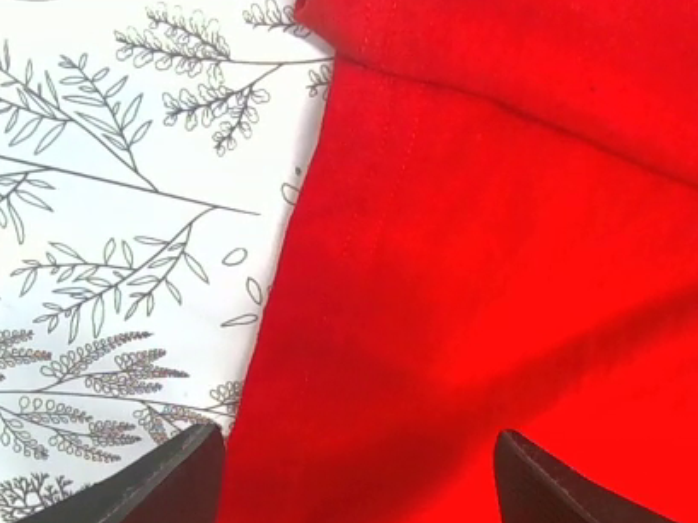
**Question:** Should the operator aim the camera further right or left to frame the fern-printed table cover at pixel (x=70, y=130) in the middle?
**Answer:** Left

**Question:** After turning this image 90 degrees to the right, is the red cloth at pixel (x=598, y=159) in the bottom or top half?
**Answer:** Bottom

